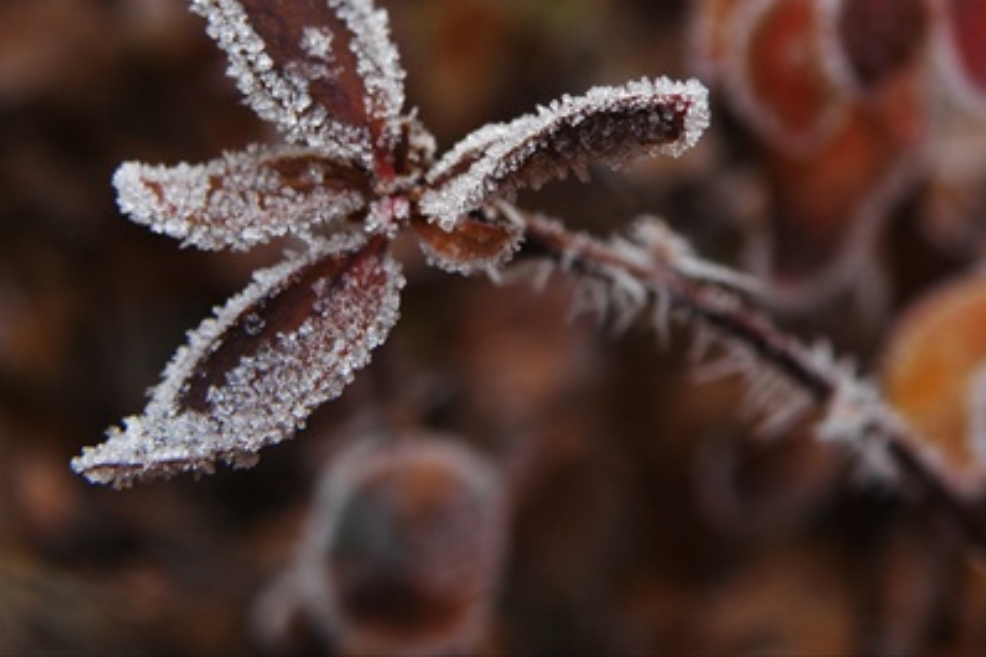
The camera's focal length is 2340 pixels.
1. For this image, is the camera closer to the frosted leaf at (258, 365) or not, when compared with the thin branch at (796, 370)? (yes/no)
Yes
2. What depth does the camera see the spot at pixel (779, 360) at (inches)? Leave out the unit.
6.3
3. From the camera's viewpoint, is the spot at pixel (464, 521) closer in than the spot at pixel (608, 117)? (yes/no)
No
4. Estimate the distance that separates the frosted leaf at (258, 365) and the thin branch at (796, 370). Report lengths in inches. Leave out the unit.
1.7
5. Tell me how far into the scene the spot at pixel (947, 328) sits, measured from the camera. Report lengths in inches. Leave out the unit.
8.4
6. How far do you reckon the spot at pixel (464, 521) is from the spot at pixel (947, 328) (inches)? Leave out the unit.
1.9
